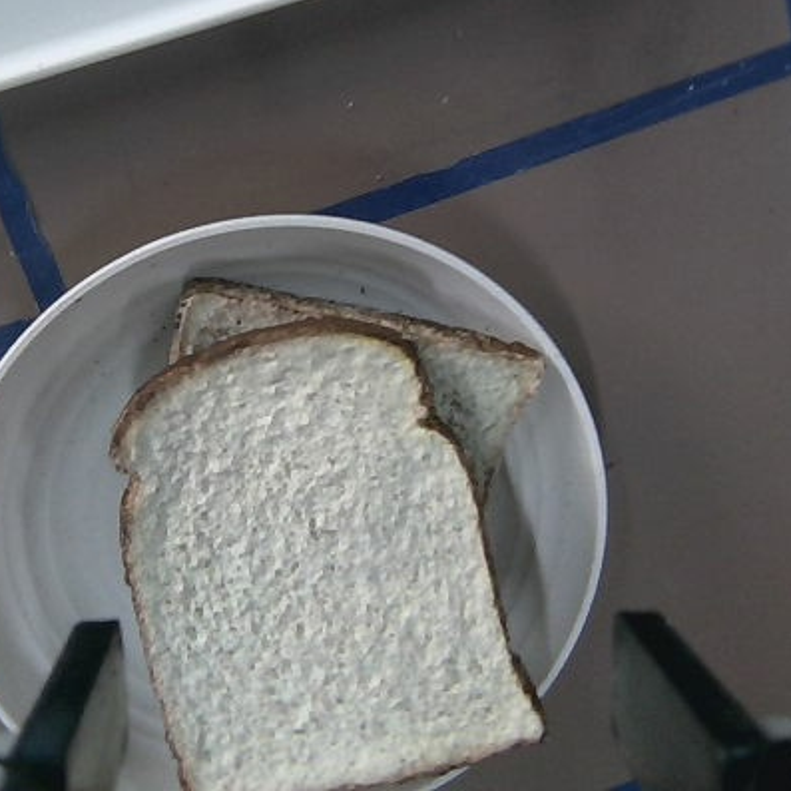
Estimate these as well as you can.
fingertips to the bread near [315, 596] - 101 millimeters
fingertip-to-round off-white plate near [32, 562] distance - 159 millimeters
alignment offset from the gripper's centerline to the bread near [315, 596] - 6 millimeters left, then 32 millimeters down
